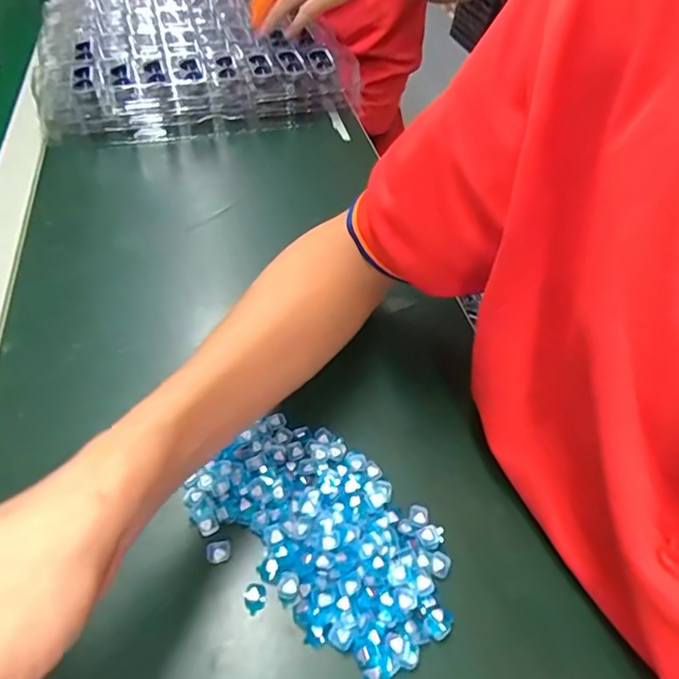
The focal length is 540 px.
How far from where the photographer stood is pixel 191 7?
71.3 cm

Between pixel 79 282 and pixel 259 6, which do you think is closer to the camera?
pixel 79 282

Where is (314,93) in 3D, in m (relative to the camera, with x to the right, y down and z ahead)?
(-0.028, -0.279, 0.590)

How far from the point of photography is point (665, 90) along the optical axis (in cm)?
18.3

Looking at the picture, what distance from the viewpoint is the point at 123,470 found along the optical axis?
200 millimetres

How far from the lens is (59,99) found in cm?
52.7

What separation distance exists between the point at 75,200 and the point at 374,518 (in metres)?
0.399

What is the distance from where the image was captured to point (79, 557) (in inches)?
7.06

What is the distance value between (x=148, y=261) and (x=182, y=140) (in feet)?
0.638

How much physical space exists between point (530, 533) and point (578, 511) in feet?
0.317

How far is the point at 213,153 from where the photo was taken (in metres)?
0.583

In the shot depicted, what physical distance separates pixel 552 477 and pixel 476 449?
4.13 inches

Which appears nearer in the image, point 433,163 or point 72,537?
point 72,537

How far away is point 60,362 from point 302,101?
1.277ft

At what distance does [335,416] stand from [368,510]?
9.4 centimetres

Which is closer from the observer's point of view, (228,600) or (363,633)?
(363,633)

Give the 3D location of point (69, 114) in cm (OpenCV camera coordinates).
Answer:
(-27.7, -23.0, 52.7)

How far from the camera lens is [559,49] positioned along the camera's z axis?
20.4 centimetres

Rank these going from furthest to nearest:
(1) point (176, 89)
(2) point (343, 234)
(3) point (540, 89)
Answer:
1. (1) point (176, 89)
2. (2) point (343, 234)
3. (3) point (540, 89)

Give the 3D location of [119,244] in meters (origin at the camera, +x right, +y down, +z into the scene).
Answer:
(-0.192, -0.083, 0.458)

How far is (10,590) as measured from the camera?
16.4 centimetres

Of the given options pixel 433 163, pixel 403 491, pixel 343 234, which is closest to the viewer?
pixel 433 163

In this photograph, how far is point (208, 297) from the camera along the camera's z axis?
1.421ft
